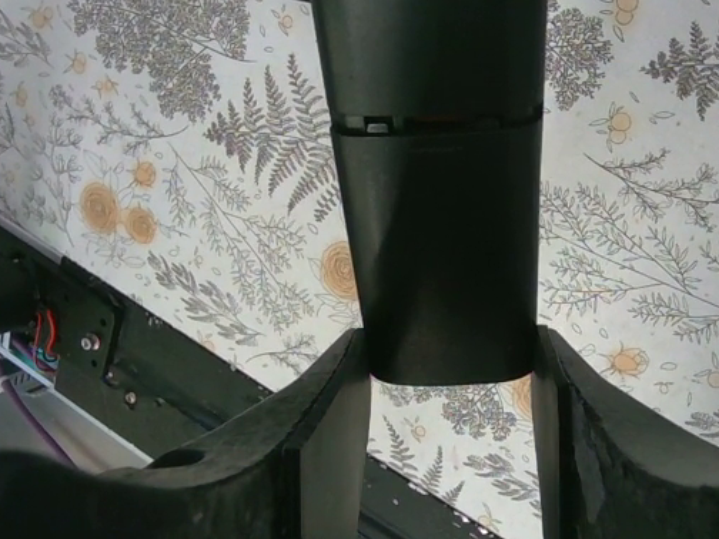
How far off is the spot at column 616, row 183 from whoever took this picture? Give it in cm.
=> 31.6cm.
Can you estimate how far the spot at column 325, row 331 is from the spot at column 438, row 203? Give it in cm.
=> 31.8cm.
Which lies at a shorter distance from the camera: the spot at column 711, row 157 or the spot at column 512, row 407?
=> The spot at column 711, row 157.
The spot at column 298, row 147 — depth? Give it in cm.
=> 40.7cm.
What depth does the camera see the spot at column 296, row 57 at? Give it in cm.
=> 39.3cm.
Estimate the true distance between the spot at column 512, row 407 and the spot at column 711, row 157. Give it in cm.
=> 18.6cm.
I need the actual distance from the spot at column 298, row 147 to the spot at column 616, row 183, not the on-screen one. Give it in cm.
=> 20.1cm.
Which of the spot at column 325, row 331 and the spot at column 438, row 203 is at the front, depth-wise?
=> The spot at column 438, row 203.
